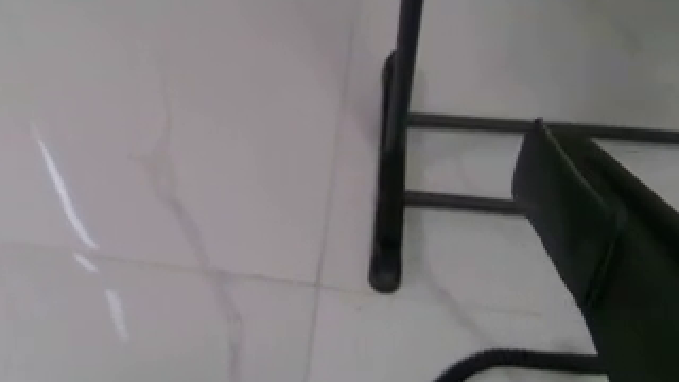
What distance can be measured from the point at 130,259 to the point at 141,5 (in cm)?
52.3

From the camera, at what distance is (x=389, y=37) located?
3.782 ft

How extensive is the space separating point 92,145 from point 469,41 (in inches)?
24.58

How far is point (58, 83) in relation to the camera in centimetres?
107.5

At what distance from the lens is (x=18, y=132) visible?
1.013m

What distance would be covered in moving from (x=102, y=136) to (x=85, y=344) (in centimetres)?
33.9

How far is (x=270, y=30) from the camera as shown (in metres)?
1.157

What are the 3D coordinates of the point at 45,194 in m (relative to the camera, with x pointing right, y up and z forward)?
(-0.428, -0.006, 0.949)

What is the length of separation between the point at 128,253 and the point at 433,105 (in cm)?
50.6

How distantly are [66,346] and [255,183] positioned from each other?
340 millimetres

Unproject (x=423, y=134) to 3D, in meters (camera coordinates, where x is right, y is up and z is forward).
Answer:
(0.117, 0.083, 1.043)

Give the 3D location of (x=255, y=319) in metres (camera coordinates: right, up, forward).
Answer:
(-0.106, -0.160, 0.862)

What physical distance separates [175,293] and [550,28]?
0.740 meters

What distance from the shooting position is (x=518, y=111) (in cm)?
107.0

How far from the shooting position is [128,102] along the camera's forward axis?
105.6 centimetres

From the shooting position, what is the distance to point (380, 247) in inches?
35.31

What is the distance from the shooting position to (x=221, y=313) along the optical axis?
34.02 inches

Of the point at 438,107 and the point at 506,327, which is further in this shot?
the point at 438,107

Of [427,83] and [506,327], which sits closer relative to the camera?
[506,327]

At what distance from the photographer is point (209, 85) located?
42.64 inches

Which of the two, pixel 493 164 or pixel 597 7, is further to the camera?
pixel 597 7
